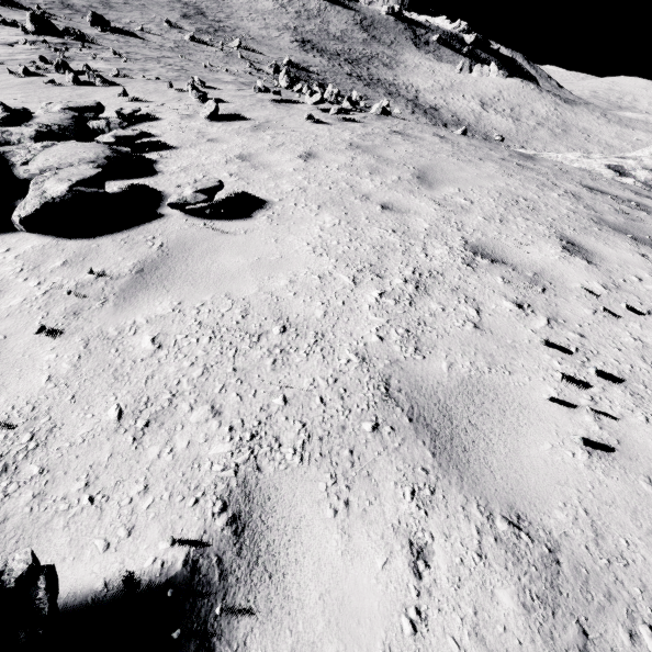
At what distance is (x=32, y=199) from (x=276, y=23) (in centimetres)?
8814

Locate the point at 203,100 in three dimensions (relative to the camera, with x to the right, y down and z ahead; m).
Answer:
(-3.48, -6.42, 9.77)

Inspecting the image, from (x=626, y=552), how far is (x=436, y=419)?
35.8 inches

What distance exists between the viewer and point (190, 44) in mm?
39029

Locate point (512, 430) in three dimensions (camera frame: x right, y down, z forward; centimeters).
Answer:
(102, 57, 195)

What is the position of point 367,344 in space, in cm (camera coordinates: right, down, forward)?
(29, 12, 245)

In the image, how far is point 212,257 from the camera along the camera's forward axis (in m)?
3.28

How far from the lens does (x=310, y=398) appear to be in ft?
6.81

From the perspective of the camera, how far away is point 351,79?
50258 mm

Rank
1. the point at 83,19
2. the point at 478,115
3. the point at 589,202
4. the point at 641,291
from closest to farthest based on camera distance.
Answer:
the point at 641,291 → the point at 589,202 → the point at 83,19 → the point at 478,115

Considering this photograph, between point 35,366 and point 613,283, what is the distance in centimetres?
457

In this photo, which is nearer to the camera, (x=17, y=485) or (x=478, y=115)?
(x=17, y=485)

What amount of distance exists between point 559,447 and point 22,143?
296 inches

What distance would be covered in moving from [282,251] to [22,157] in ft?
13.9

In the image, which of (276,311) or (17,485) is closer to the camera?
(17,485)

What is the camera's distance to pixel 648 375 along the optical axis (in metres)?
2.30

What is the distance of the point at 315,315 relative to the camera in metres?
2.67

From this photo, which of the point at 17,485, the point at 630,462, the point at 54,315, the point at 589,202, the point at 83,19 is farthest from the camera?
the point at 83,19

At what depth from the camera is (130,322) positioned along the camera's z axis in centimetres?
255

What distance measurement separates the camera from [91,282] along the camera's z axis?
9.52 feet

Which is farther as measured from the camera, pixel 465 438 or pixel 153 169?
pixel 153 169

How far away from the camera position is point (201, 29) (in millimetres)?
48412

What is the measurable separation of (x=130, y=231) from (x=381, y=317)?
281cm
